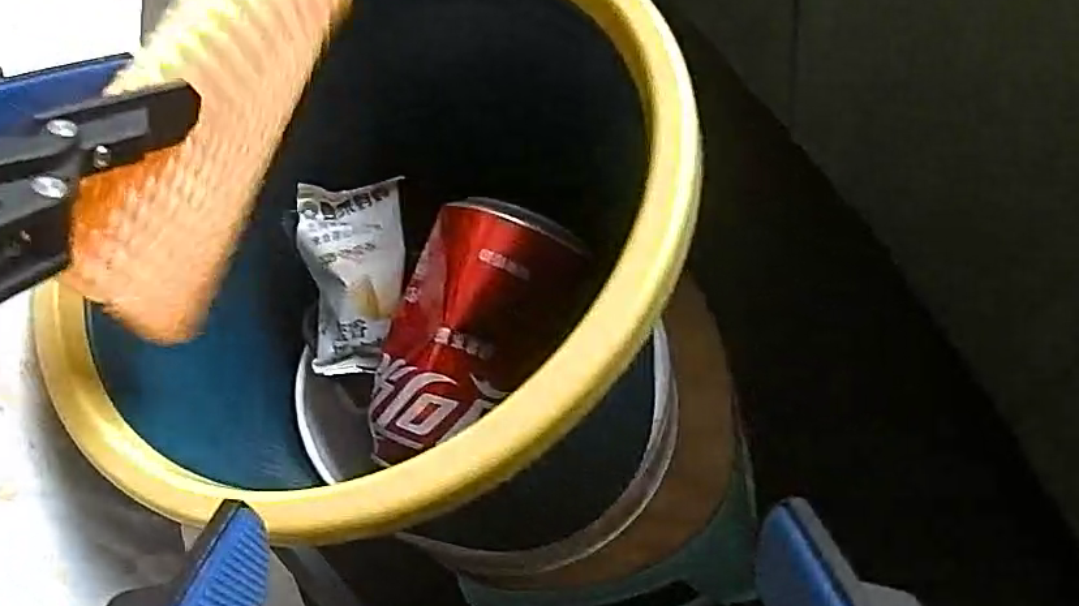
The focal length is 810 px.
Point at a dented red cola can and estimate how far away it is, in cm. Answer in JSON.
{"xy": [494, 295], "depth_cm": 29.9}
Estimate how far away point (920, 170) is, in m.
0.621
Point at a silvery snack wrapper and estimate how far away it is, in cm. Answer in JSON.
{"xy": [349, 236], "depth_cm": 34.5}
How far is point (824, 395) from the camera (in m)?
0.785
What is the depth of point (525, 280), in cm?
30.3
